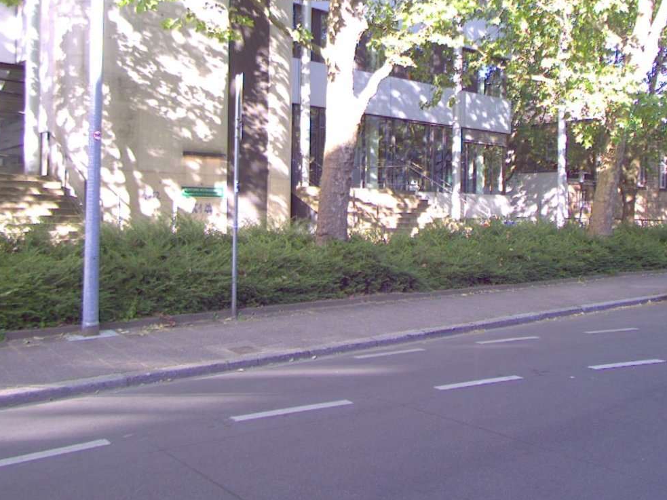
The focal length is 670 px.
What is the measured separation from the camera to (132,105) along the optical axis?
16578mm

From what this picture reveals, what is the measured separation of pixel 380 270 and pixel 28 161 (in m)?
9.66

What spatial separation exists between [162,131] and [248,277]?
8.72m

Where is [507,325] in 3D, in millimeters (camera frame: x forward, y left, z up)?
(9781, -2515, -1048)

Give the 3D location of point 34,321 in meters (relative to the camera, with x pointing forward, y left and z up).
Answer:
(7.86, 3.46, -0.80)

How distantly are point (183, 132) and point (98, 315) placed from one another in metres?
10.3

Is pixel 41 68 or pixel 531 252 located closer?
pixel 531 252

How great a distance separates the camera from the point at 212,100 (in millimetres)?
17962

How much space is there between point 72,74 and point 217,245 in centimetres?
829

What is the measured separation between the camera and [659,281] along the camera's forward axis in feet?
49.4

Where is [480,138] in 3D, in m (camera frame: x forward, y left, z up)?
(32.99, -7.25, 5.33)

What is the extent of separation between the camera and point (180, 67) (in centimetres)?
1735

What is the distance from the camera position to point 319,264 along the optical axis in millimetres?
10690

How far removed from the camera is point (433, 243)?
542 inches

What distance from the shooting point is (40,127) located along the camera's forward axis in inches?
684

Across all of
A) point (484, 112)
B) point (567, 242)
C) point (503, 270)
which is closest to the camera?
point (503, 270)

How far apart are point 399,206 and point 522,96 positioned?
18707mm

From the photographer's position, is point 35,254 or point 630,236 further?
point 630,236

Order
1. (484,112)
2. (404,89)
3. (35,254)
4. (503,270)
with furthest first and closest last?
(484,112) > (404,89) > (503,270) > (35,254)

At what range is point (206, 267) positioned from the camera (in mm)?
9646

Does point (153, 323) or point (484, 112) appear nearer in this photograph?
point (153, 323)

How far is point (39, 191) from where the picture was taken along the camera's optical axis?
15.4m

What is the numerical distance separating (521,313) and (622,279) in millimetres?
6010
